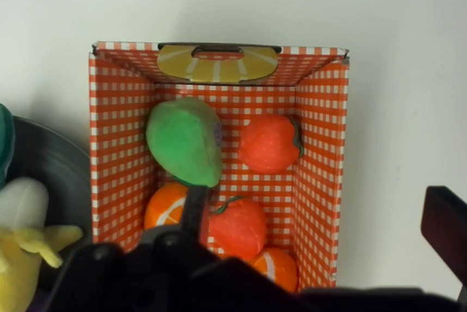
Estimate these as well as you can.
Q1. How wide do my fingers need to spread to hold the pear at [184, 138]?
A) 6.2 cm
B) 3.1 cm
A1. A

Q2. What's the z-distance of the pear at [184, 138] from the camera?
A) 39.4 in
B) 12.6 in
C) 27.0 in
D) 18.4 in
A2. B

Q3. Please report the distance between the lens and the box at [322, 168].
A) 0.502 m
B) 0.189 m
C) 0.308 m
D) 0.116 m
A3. C

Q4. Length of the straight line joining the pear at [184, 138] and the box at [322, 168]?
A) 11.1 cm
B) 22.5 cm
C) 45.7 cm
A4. A

